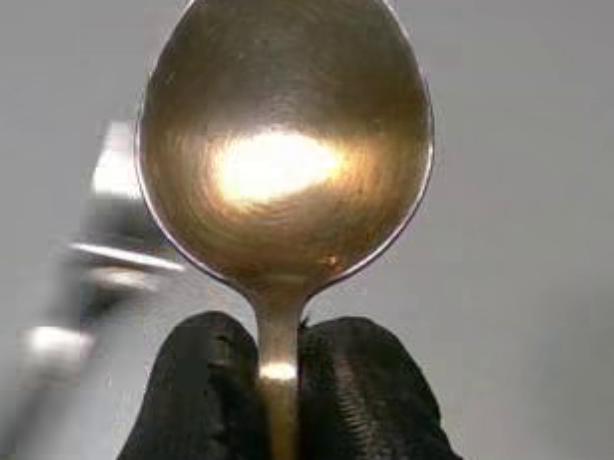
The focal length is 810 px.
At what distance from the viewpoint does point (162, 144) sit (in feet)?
0.390

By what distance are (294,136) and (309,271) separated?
2.0 centimetres

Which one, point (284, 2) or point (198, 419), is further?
point (284, 2)

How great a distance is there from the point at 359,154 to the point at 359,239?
0.041ft

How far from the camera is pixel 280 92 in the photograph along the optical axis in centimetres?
11.9

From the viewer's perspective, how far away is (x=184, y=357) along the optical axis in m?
0.086

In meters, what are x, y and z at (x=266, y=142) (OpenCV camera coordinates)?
(-0.006, -0.013, 0.117)

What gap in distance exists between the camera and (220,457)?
67mm

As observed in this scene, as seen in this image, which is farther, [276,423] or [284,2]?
[284,2]

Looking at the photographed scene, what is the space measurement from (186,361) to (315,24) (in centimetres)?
5.9

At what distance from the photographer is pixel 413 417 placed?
76mm

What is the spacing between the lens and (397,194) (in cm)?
11.8

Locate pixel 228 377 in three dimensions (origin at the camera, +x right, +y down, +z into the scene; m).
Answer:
(-0.008, 0.015, 0.080)

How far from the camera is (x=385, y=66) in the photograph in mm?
121

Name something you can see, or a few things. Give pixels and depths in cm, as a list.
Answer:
- spoon [286, 134]: 11.8 cm

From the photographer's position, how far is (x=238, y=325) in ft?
0.326
